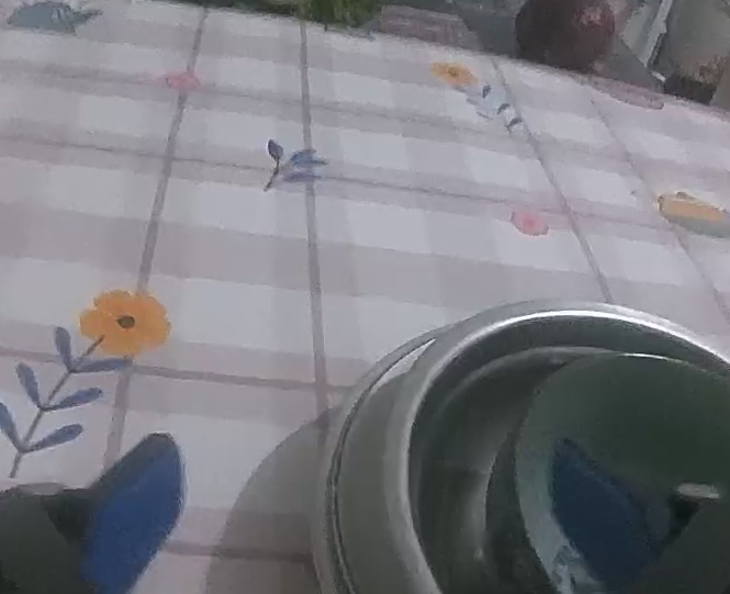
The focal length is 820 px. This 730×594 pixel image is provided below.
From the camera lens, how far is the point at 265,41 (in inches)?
21.39

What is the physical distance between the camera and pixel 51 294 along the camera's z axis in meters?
0.314

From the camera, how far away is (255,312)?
0.336 meters

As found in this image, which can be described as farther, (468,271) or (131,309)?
(468,271)

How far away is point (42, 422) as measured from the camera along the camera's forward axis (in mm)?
267

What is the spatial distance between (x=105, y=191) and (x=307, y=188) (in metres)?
0.102

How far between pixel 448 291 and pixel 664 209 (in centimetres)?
19.4

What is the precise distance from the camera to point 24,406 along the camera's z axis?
0.883 feet

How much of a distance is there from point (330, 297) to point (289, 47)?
0.259 m

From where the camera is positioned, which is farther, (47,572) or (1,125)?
(1,125)

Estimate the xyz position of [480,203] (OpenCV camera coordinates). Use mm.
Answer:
(63, -50, 441)

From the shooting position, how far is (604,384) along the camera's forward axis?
0.787 ft

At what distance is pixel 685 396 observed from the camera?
0.247 m

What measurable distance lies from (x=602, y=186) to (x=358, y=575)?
1.153ft

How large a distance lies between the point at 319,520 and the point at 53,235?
19.3cm

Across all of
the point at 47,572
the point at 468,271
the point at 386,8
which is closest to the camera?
the point at 47,572

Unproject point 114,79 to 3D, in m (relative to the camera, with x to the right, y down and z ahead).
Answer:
(-0.149, -0.128, 0.461)

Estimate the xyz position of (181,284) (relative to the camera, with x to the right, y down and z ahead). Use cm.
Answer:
(-7.6, -0.5, 33.7)

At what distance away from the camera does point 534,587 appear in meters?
0.181

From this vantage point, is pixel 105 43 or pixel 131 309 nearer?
pixel 131 309

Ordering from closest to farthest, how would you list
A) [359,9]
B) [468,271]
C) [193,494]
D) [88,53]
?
1. [193,494]
2. [468,271]
3. [88,53]
4. [359,9]

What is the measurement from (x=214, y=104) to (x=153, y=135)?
0.178ft

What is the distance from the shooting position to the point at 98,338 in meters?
0.303
